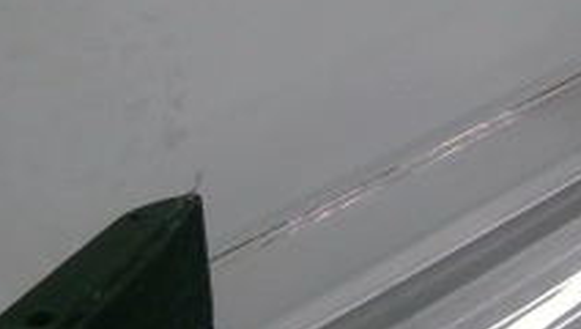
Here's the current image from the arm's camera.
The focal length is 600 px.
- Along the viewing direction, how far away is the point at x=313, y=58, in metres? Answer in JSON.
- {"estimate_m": 0.32}
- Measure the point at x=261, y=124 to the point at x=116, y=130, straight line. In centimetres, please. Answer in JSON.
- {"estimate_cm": 7}
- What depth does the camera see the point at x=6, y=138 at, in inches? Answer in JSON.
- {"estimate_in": 13}
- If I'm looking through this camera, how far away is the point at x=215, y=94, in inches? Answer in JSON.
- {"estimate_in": 12}
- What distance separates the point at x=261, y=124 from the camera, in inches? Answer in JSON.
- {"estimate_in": 12}
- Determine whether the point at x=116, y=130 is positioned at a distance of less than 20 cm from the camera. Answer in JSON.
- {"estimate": false}
